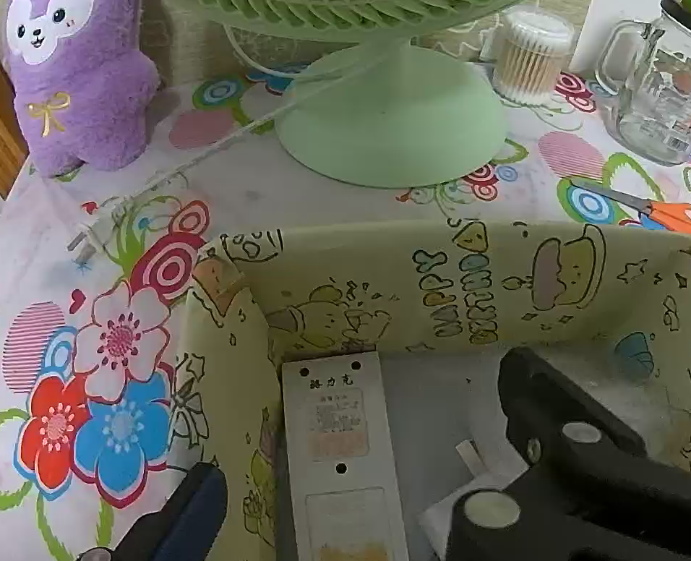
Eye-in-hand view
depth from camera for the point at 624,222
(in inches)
10.5
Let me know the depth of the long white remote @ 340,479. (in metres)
0.165
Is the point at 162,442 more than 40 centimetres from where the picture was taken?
no
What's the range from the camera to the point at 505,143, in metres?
0.309
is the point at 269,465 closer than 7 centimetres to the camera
no
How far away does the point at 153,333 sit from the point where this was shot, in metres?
0.237
